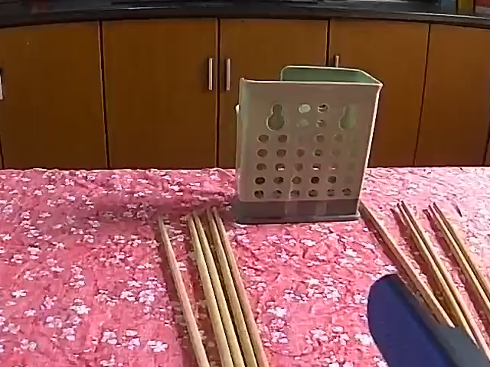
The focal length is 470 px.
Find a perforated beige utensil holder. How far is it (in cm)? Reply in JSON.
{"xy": [306, 124], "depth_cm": 40.6}
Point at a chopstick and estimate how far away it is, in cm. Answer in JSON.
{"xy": [166, 245], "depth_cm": 40.2}
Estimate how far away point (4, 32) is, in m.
1.395
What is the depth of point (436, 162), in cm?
165.3
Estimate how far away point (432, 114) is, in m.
1.577
